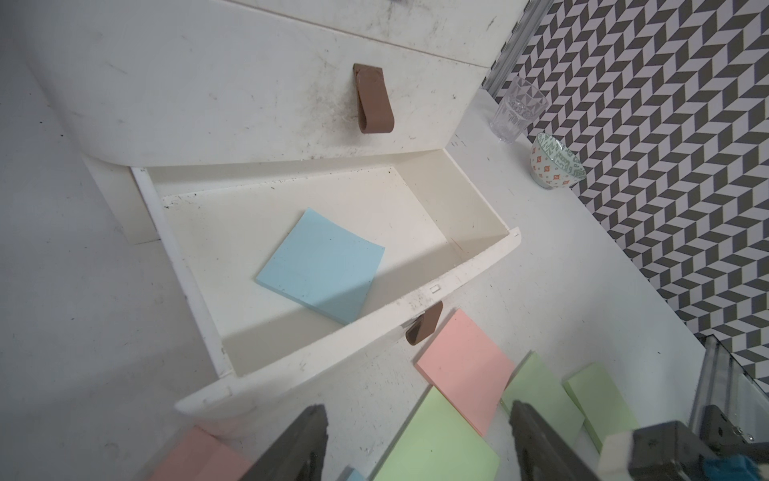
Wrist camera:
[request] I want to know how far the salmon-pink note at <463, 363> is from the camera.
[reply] 25 cm.
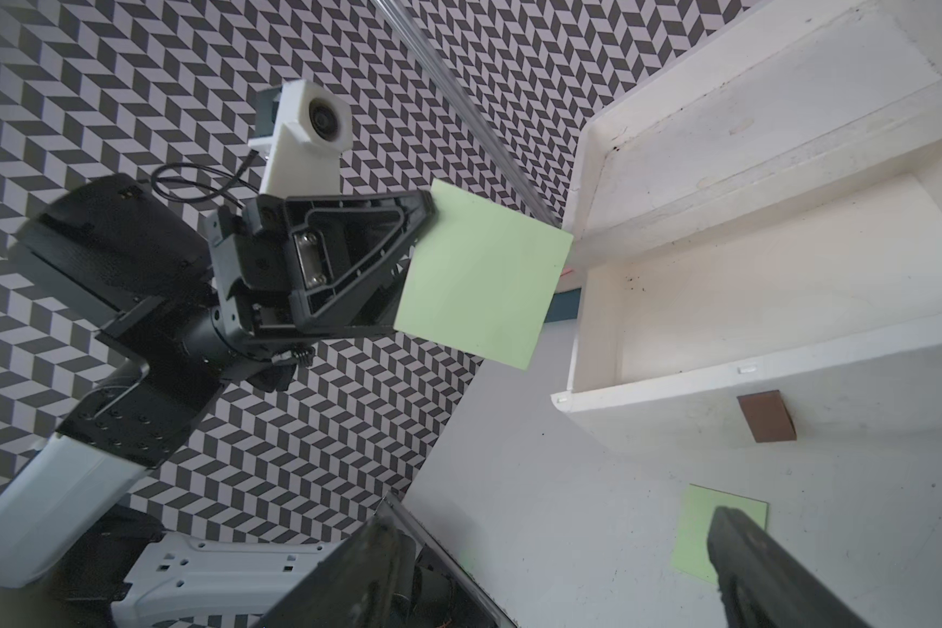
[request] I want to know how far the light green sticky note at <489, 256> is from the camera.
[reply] 19 cm.
